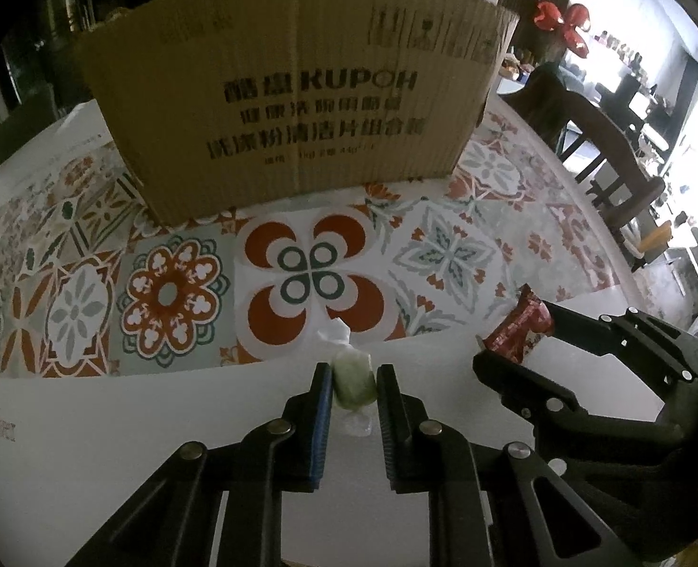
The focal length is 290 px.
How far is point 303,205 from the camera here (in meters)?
0.191

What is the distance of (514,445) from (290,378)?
10.6 cm

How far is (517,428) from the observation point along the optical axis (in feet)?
0.428

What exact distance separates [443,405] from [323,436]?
3.26 inches

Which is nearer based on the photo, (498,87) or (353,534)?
(353,534)

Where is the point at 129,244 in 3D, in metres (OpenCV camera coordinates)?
(-0.160, -0.031, 0.168)

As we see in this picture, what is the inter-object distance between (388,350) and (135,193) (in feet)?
0.778

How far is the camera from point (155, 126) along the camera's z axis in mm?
107

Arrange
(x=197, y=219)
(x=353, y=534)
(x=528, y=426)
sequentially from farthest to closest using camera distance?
(x=197, y=219) → (x=528, y=426) → (x=353, y=534)

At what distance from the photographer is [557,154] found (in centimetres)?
47.5

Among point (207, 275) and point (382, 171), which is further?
point (382, 171)

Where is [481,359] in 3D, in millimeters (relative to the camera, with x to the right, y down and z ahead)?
(60, 34, 120)

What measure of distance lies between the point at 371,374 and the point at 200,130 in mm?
147

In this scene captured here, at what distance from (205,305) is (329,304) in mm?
71

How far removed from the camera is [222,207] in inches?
7.03

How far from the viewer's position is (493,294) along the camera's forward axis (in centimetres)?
17.1

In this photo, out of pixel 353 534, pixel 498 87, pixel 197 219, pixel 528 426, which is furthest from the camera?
pixel 498 87

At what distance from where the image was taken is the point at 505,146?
26.6 cm

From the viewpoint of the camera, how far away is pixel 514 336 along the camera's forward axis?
0.124m

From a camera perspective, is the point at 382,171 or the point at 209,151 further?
the point at 382,171

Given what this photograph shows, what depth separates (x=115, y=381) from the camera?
12.3cm

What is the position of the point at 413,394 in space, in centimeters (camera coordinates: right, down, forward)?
(3.3, 5.6, 13.8)

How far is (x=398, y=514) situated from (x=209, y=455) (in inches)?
3.92
